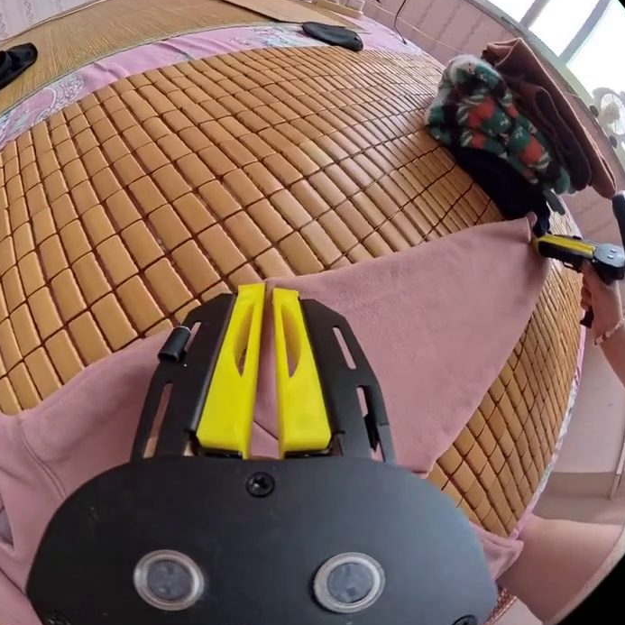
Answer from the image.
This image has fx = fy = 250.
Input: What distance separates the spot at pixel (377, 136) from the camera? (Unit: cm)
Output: About 28.2 cm.
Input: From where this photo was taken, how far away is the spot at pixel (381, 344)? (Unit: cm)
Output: Roughly 21.3 cm.
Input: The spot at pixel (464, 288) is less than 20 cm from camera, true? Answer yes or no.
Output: no
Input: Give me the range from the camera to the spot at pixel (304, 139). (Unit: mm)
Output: I'd estimate 237 mm.
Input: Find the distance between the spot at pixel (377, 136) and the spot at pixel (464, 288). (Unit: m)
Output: Roughly 0.217 m.
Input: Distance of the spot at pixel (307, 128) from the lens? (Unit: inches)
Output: It's 9.6 in away.
